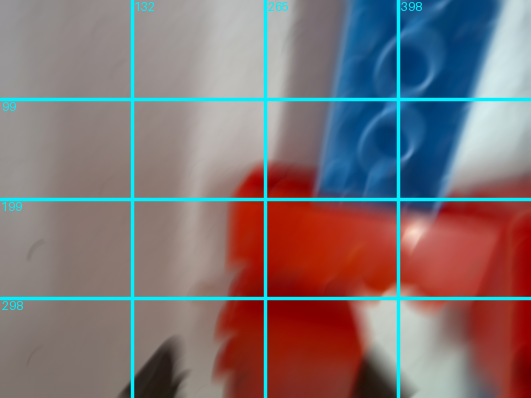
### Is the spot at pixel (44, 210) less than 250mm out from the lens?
Yes

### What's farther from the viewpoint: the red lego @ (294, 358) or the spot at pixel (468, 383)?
The spot at pixel (468, 383)

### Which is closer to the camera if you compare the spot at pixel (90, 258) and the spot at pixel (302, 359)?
The spot at pixel (302, 359)

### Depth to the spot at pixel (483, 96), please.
84mm

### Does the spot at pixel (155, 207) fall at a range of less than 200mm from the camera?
Yes

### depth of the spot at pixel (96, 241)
116mm

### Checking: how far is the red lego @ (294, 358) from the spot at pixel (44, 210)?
113mm

